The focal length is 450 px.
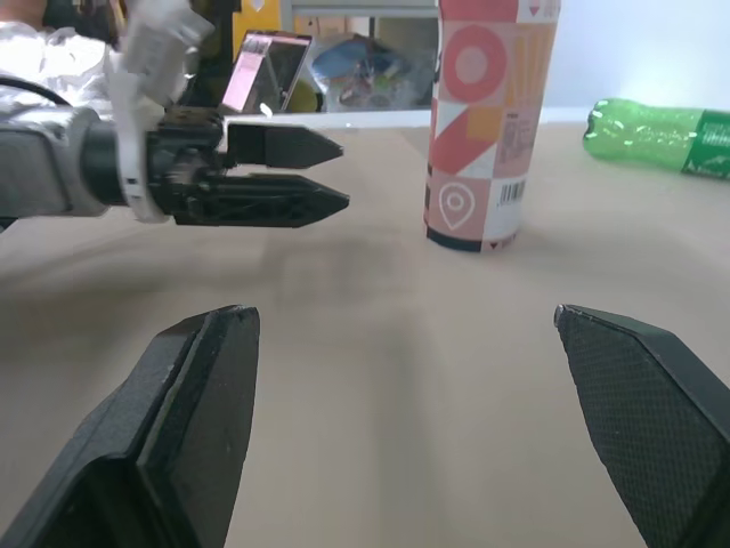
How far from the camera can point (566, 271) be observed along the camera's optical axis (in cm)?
26.5

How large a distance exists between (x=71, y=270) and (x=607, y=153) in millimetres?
492

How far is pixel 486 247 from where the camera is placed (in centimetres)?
28.6

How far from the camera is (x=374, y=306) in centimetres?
23.7

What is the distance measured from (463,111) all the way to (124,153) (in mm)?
182

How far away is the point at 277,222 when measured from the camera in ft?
0.763

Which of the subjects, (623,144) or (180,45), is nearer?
(180,45)

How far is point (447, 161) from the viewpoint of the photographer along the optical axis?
0.271 m

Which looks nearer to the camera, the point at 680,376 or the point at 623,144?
the point at 680,376

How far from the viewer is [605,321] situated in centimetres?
8.4

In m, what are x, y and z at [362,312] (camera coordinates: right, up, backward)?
(-0.002, -0.019, -0.232)

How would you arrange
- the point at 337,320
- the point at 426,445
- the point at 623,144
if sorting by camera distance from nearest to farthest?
the point at 426,445 < the point at 337,320 < the point at 623,144

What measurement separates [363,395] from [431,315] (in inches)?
2.58

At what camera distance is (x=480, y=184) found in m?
0.267

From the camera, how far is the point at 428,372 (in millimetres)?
193

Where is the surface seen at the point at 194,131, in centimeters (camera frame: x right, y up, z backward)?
(-9.0, 7.5, -23.2)

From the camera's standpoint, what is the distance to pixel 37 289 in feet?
0.830

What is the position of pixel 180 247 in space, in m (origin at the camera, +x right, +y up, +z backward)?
(-0.122, 0.018, -0.294)

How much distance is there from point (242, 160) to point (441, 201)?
0.441 ft

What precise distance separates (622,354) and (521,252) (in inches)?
8.54

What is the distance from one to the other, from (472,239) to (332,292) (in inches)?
3.90

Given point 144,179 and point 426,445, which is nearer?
point 426,445

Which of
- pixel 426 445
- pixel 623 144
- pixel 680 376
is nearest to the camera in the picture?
pixel 680 376
